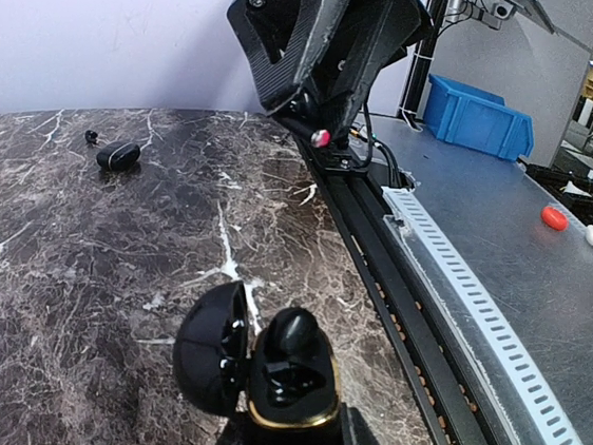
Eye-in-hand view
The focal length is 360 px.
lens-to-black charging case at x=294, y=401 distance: 0.072 m
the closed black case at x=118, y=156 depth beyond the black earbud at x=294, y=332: 0.287 m
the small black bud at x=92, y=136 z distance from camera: 0.446 m
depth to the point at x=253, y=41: 0.126 m
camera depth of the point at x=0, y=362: 0.169 m
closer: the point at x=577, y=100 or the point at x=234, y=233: The point at x=234, y=233
